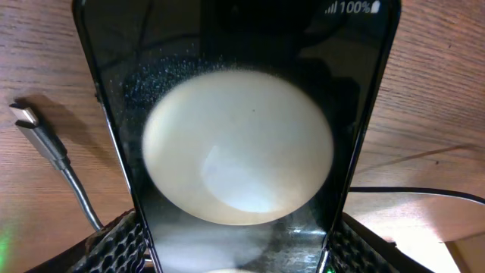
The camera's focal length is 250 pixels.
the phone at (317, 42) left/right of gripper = right
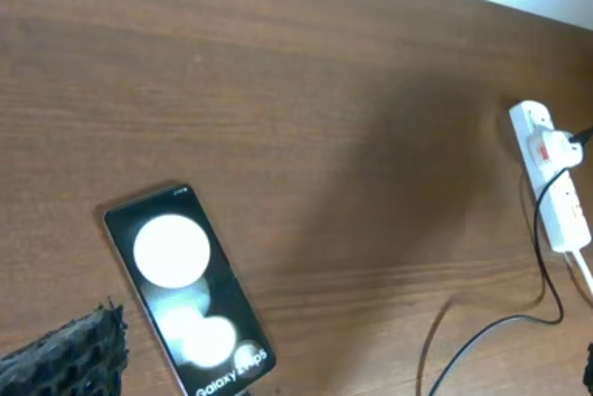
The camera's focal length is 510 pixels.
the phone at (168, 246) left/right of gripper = left
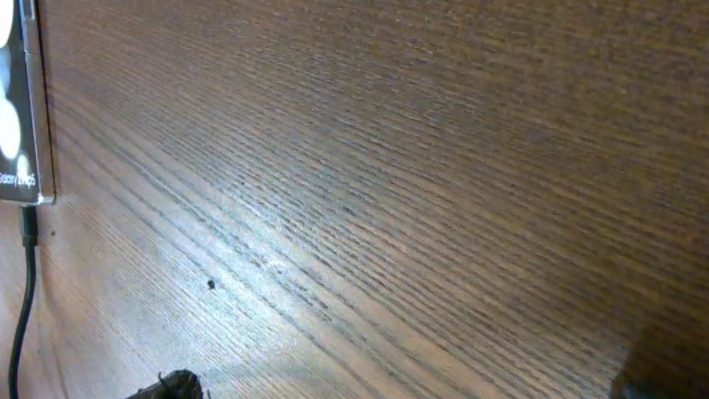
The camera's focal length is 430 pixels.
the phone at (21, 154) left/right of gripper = left
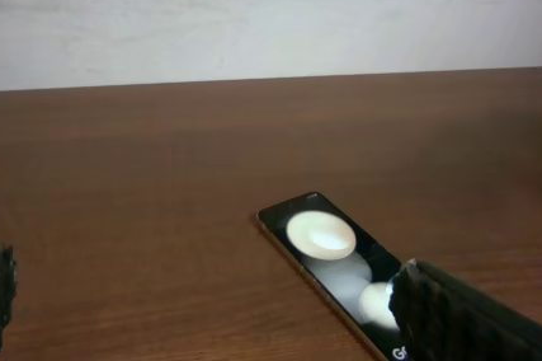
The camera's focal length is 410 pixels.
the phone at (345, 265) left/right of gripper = right
